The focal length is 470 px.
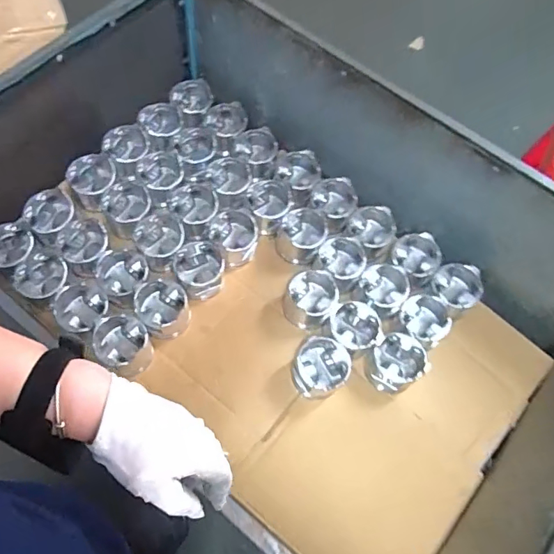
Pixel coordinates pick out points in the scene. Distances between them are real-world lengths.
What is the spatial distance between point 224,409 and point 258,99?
750mm

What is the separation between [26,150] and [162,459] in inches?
32.93

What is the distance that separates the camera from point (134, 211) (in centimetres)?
106.4

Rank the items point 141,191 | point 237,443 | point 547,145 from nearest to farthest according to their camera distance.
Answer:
1. point 237,443
2. point 141,191
3. point 547,145

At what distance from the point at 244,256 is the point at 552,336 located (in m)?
0.716

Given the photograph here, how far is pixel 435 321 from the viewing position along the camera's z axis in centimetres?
98.2

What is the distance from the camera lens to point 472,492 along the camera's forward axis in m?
0.898

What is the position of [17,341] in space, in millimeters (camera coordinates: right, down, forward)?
(-200, 51, 349)

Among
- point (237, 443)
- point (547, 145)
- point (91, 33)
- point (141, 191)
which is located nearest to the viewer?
point (237, 443)

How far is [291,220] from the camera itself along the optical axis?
1.082 meters

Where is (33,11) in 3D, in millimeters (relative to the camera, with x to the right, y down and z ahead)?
(-455, -486, 924)

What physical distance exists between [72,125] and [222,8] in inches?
16.44

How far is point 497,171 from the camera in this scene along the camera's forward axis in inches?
35.72

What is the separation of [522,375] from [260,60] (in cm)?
92.3

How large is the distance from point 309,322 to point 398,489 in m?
0.386

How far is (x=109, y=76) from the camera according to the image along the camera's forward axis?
41.09 inches

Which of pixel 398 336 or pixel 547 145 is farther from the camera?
pixel 547 145

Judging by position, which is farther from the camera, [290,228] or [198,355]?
[290,228]

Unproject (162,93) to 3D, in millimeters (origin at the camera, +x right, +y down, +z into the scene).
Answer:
(-276, -431, 1173)

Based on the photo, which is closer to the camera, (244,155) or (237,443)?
(237,443)

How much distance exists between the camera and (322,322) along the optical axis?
994mm

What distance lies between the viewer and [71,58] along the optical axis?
0.957 metres

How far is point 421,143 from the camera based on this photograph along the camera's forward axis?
973 millimetres
